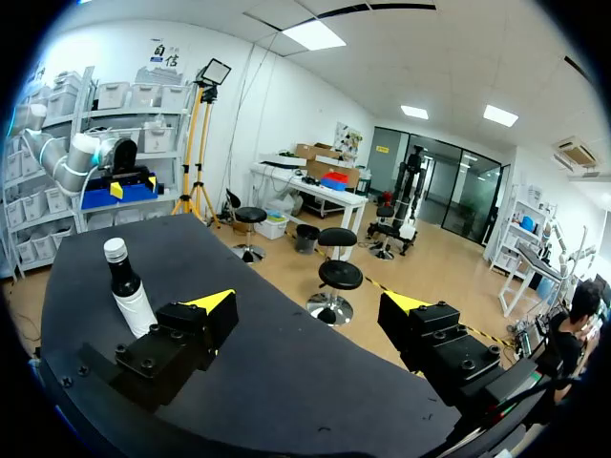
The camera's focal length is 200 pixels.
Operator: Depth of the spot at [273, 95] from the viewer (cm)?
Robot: Close to 243.0 centimeters.
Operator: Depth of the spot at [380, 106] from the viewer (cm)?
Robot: Close to 378.9 centimeters.
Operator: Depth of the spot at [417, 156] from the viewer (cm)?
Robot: Close to 242.7 centimeters.
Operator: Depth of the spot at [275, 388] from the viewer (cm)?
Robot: Close to 23.8 centimeters.
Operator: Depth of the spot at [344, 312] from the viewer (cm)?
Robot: Close to 141.4 centimeters.
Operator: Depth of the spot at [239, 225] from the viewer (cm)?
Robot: Close to 241.3 centimeters.
